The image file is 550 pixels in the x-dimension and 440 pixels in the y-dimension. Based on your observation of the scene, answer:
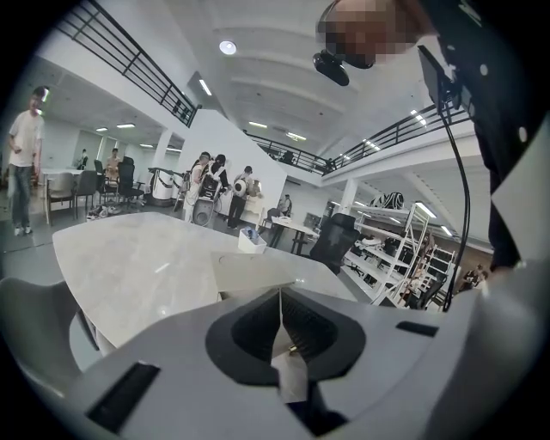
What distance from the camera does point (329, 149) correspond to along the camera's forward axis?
20.738 feet

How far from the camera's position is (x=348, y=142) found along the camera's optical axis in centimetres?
538.6

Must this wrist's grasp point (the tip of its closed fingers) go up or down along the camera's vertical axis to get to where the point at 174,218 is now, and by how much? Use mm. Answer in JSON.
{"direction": "up", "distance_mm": 67}

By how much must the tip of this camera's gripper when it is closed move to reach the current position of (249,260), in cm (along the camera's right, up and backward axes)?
(-10.1, -8.7, -32.7)

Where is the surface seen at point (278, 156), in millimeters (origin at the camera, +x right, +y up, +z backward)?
(111, 2800, -5299)

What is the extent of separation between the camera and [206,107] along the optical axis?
4.725 meters

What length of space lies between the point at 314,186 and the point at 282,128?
4.160 metres

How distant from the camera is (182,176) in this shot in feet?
11.374

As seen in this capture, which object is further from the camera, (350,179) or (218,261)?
(350,179)

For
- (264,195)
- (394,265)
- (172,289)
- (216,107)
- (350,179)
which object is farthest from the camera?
(216,107)

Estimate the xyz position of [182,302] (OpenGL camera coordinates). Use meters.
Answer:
(-0.215, -0.189, -0.229)

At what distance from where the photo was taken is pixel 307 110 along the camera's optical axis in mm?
4645

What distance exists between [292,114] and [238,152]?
3840 millimetres

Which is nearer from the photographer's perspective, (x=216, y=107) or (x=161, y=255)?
(x=161, y=255)

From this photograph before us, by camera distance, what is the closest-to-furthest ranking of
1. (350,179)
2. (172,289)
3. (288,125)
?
(172,289) < (350,179) < (288,125)

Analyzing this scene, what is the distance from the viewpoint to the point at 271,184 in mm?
4026

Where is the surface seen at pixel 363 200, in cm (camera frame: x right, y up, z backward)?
(375.5, 87.0, -490.3)

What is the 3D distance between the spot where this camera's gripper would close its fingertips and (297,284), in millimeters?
413

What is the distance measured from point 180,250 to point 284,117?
7459mm

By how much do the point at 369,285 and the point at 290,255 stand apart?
267.1cm

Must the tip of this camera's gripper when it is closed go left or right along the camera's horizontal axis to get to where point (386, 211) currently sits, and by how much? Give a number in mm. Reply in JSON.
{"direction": "right", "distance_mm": 2046}

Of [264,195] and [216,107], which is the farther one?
[216,107]

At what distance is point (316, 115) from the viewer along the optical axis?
4752mm

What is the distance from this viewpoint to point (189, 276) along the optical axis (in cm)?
31.9

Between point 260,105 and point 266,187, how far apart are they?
4742 millimetres

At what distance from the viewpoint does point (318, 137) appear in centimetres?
615.8

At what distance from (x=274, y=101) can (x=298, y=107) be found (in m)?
1.138
